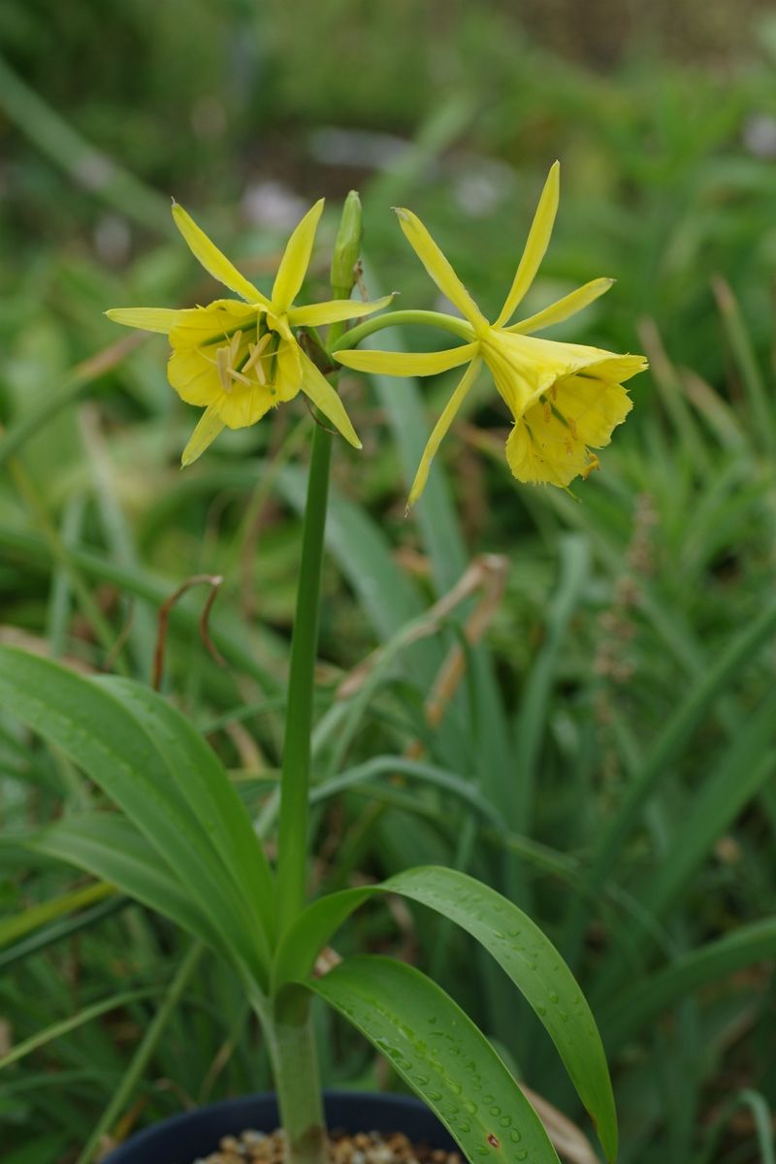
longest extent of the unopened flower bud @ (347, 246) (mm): 35
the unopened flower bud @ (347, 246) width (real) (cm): 0.8
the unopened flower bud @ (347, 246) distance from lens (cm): 62.5
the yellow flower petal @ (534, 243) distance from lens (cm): 61.0
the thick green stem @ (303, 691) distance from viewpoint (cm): 68.2
